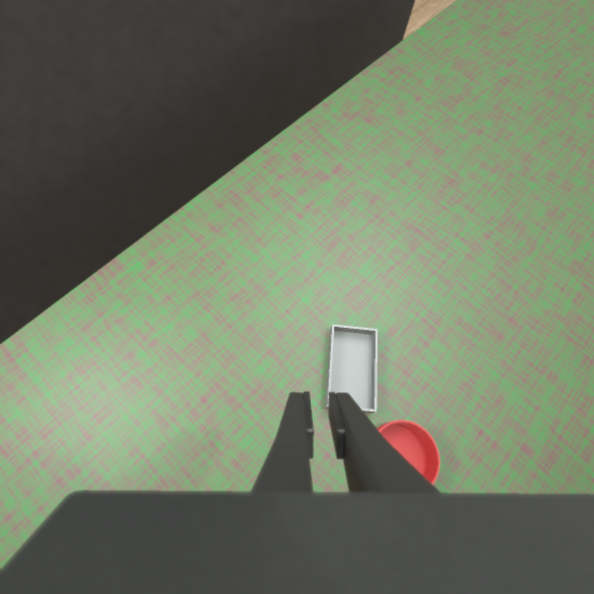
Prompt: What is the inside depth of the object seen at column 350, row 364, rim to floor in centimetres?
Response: 1.3 cm.

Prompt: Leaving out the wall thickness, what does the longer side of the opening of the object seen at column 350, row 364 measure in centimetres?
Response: 6.8 cm.

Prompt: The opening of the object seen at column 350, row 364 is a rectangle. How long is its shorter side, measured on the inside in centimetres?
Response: 3.7 cm.

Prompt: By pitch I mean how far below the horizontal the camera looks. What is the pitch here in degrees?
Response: 68 degrees.

